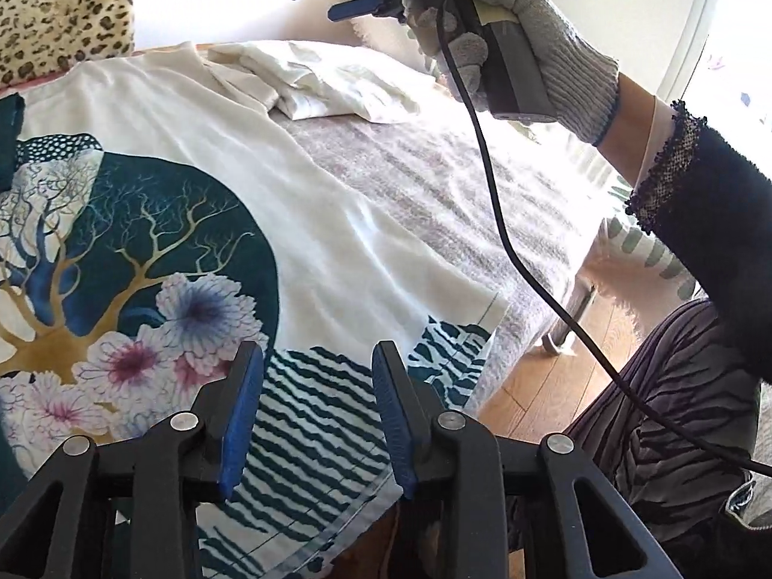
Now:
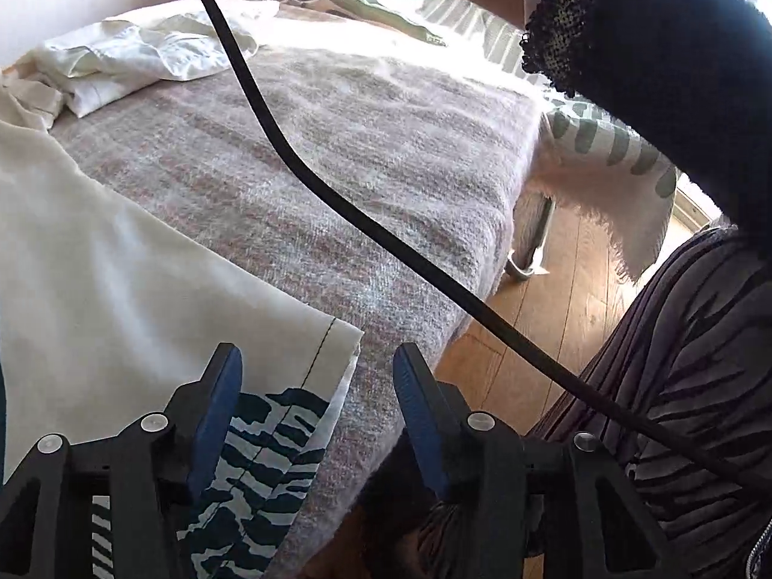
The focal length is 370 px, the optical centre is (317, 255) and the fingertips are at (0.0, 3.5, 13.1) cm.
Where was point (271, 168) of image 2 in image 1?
[444, 206]
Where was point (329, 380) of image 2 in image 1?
[492, 324]
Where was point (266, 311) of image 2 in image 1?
[463, 282]
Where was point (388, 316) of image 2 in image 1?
[513, 305]
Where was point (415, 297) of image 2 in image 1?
[525, 301]
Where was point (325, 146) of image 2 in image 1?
[472, 202]
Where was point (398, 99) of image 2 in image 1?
[512, 182]
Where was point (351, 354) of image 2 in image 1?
[503, 315]
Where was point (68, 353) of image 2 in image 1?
[334, 275]
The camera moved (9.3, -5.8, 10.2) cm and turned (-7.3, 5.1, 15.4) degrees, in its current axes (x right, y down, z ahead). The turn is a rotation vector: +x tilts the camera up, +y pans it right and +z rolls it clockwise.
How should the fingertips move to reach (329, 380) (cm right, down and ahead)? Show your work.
Same point in image 1: (492, 324)
Lens distortion: large, but it has little effect on this depth
Without the rotation = (492, 324) rotated by (7.3, -5.1, -15.4) degrees = (458, 233)
Parallax in y = 233 - 380 = -147 px
Pixels from centre = 233 - 255 = -22 px
Depth = (focal length * move down - pixels from centre * move ahead) / parallax = (370 * (-5.8) - (-22) * 10.2) / (-147) = (-2146 - (-224.4)) / (-147) = -1921.6 / (-147) = 13.1 cm
Right of the camera ~ 0.4 cm
Down from the camera ~ 4.6 cm
From the fingertips = (right, down, depth) - fingertips = (0.4, 4.6, 13.1) - (0.0, 3.5, 13.1) = (0.4, 1.1, 0.0) cm
Would the fingertips close on that exact spot? maybe
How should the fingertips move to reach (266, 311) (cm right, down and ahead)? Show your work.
Same point in image 1: (463, 282)
Lens distortion: too large to triangulate
Estimated depth ~ 14.6 cm
Right of the camera = (x - centre x) * depth / focal length = (266 - 317) * 14.6 / 370 = -2.0 cm
Down from the camera = (y - centre y) * depth / focal length = (311 - 255) * 14.6 / 370 = 2.2 cm
From the fingertips = (right, down, depth) - fingertips = (-2.0, 2.2, 14.6) - (0.0, 3.5, 13.1) = (-2.0, -1.3, 1.5) cm
Would the fingertips close on that exact spot? no
